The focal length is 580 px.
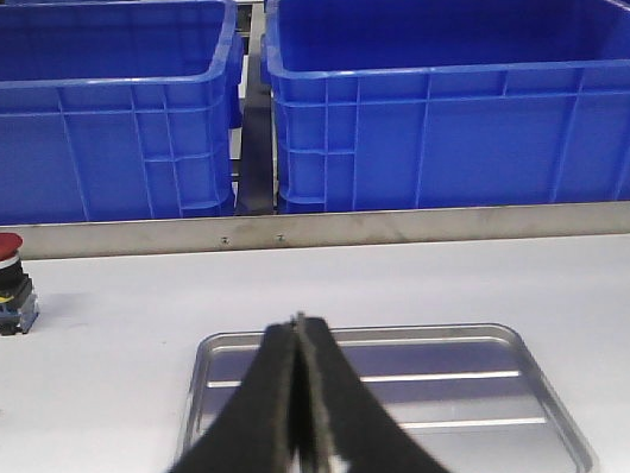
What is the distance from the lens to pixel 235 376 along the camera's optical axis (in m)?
0.41

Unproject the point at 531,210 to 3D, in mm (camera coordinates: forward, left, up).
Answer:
(592, -214, 26)

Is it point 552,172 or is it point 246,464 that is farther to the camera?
point 552,172

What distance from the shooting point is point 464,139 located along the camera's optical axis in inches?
21.75

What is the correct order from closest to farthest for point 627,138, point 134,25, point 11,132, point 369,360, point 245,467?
point 245,467, point 369,360, point 11,132, point 627,138, point 134,25

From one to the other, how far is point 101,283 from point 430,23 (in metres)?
0.54

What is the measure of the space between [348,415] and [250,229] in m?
0.51

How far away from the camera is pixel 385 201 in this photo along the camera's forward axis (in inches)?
23.19

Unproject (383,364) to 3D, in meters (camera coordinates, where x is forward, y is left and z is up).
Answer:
(0.424, -0.048, -0.090)

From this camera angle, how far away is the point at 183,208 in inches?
22.69

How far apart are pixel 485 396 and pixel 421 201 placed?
0.24 m

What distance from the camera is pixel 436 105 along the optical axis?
53.0cm

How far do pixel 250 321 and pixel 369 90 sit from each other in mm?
225

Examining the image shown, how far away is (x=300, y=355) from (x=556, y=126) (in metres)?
0.52

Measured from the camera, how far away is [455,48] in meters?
0.79

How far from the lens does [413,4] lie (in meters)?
0.76

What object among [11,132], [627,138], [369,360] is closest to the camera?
[369,360]

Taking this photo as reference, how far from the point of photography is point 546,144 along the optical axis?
56.1cm

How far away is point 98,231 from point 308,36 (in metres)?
0.39

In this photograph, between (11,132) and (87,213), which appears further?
(87,213)

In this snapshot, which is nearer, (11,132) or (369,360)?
(369,360)

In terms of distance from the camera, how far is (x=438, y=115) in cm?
53.6

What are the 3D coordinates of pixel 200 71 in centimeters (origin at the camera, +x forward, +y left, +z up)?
(79.4, 15.9, 22.8)
